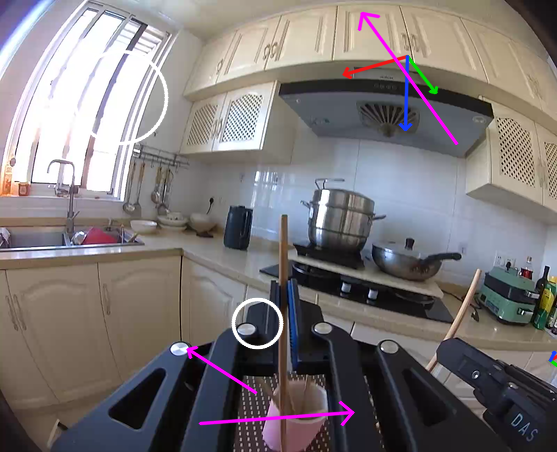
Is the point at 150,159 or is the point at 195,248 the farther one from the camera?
the point at 150,159

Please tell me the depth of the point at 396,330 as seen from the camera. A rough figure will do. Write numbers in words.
fifty-two centimetres

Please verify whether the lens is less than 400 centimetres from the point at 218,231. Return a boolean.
true

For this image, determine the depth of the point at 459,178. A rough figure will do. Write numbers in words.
eighty-three centimetres

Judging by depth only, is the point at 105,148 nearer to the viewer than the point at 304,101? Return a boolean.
false

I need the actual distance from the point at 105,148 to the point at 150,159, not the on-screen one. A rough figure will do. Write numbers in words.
thirty-five centimetres

